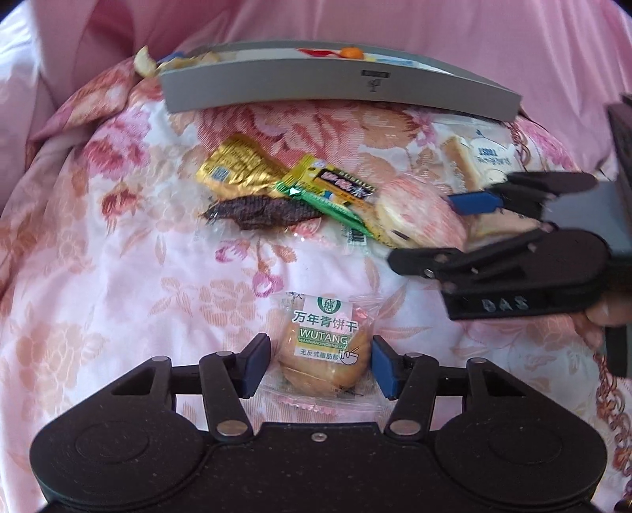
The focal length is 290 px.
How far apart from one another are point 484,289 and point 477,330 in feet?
0.236

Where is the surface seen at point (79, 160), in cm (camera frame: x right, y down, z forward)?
(-24.7, -11.5, 21.3)

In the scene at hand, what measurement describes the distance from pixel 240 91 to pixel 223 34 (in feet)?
0.937

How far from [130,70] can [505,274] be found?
1.333 feet

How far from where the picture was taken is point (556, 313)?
0.308 feet

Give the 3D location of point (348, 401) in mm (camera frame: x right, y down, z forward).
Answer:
(15, 67, 143)

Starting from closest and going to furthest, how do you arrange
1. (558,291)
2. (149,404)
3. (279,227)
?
(149,404)
(558,291)
(279,227)

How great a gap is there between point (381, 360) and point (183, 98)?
21.8cm

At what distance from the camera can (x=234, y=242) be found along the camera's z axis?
20.3 cm

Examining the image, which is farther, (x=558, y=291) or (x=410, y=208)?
(x=410, y=208)

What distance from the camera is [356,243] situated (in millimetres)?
209

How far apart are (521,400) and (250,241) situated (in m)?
0.187

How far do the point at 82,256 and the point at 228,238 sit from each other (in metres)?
0.133

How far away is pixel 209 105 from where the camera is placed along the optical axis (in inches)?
7.40

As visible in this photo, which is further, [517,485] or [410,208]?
[410,208]

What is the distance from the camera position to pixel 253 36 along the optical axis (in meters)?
0.340

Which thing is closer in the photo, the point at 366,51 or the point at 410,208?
the point at 410,208

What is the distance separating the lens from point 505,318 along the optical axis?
11.6 centimetres

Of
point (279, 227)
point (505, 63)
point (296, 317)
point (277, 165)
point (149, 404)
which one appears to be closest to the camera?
point (149, 404)

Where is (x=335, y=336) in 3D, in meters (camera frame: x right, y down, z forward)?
(0.008, 0.032, 0.141)

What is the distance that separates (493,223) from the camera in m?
0.215

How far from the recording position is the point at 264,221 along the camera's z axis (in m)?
0.201

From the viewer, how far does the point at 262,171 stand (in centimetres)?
22.5
